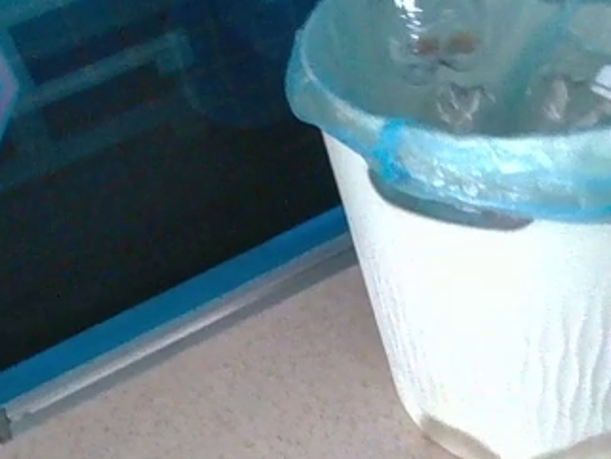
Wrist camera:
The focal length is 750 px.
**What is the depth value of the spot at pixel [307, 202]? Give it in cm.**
That's 80.1 cm.

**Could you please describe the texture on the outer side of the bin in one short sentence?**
The outer side of the bin has raised, wavy vertical ridges.

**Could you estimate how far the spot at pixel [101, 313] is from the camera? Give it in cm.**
75.0 cm from the camera.

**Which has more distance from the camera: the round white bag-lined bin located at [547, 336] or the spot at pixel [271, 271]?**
It would be the spot at pixel [271, 271].

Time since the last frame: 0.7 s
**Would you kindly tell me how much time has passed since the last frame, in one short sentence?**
0.7 s have passed since the last frame.

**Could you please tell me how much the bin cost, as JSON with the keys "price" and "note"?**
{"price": null, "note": "The price can't be told from the photo."}

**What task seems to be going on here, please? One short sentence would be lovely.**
It may be that something is being thrown away, though the photo doesn't show the action clearly.

